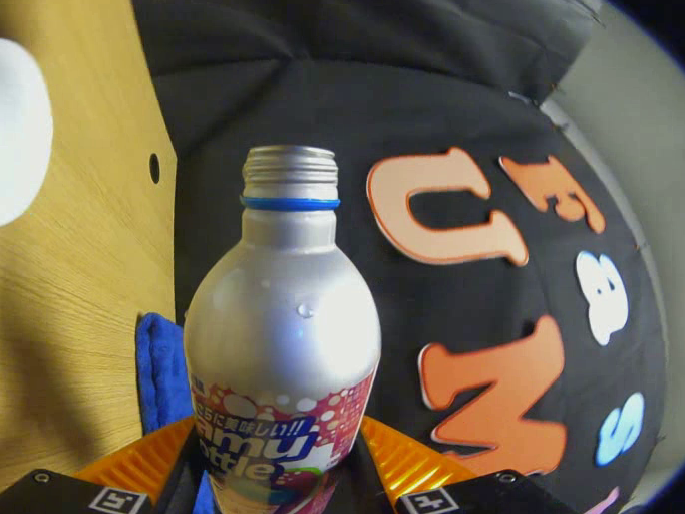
Tell me how far into the scene the point at [372, 87] sits, measured from the camera. [cm] A rough figure will do. Write numbers in words.
fifty-five centimetres
Tell me how far into the scene the point at [522, 272] sits, measured from the camera. [cm] A rough figure will do. Write numbers in words.
fifty-one centimetres
Tell me how far into the scene the point at [340, 106] sits, measured from the camera. [cm] A rough figure will do. Write numbers in words.
fifty-four centimetres
Tell me how far into the scene the point at [257, 41] sits, measured from the camera. [cm] A rough figure will do. Write numbers in words.
fifty-one centimetres
Tell me how far into the scene the point at [487, 130] sits, measured from the camera. [cm] A rough figure will do. Write numbers in words.
fifty-nine centimetres
